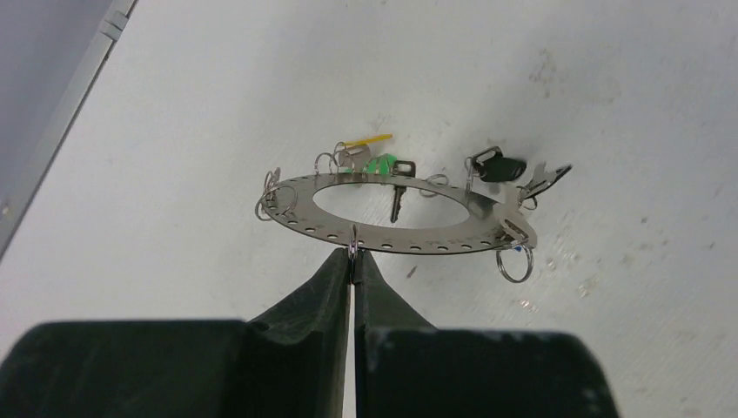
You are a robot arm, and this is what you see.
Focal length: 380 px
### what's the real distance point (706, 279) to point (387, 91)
28.9 centimeters

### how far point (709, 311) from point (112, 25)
58.5 centimeters

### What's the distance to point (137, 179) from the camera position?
36.3 centimeters

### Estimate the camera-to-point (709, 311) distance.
28.5 centimeters

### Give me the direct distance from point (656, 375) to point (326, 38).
38.6 centimeters

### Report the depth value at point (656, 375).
29.4 centimeters

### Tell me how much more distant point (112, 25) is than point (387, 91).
5.2 centimeters

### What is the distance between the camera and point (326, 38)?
32.5 centimeters

